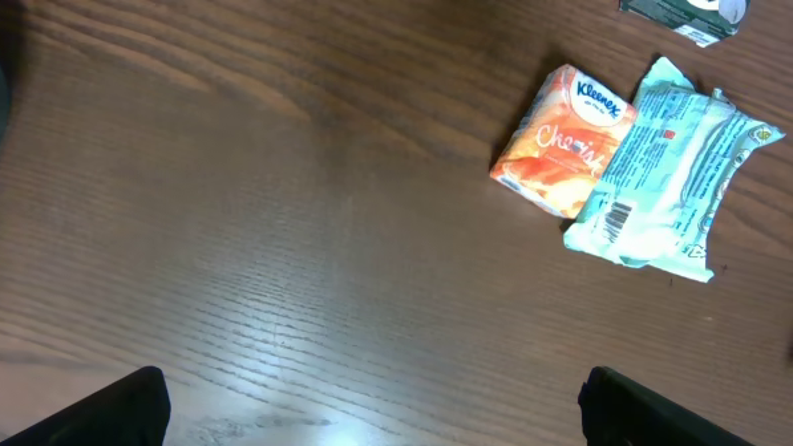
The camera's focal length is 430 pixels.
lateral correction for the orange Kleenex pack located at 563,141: right by 109 mm
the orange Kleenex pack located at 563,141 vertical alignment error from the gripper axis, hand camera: up by 16 mm
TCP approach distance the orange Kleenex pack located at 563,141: 171 mm
